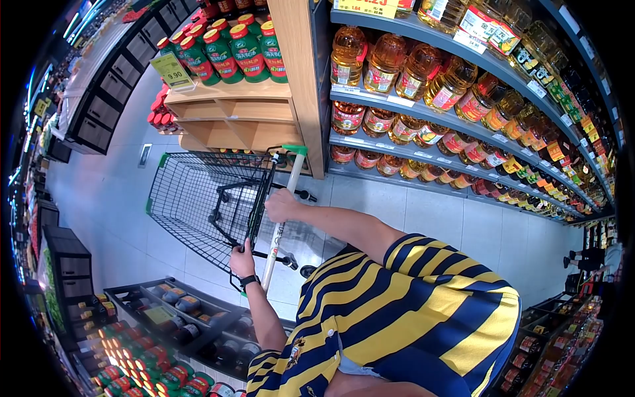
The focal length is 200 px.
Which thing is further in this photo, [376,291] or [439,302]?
[376,291]

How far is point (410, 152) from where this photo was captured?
3.378 ft

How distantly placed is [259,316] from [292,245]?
98.5 cm

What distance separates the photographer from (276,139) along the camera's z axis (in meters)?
1.14

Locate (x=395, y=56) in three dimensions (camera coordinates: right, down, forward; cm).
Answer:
(24.5, -45.2, 51.4)

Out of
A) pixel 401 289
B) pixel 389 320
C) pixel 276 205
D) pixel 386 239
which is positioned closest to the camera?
pixel 389 320

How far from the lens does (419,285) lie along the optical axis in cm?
21.5

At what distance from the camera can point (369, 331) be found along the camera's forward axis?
0.653 ft

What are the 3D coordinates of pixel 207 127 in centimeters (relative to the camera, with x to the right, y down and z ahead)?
(-71.5, -43.9, 110.0)

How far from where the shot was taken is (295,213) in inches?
20.92

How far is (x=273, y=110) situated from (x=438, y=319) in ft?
2.74

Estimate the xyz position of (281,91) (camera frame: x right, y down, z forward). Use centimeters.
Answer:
(-12.9, -35.2, 61.8)

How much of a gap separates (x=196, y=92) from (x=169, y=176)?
538 mm

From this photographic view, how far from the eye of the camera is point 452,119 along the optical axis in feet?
2.19

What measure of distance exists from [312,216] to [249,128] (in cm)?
87.3

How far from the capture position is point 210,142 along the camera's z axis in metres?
1.18

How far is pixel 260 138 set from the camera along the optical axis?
3.756ft

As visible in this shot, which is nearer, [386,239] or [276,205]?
[386,239]

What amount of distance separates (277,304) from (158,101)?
1.64m

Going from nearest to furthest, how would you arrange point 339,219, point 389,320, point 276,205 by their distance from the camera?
point 389,320 < point 339,219 < point 276,205

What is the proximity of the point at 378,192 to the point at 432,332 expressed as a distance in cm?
139.0

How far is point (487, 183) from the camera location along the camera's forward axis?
1.15 metres

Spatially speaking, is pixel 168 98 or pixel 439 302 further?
pixel 168 98
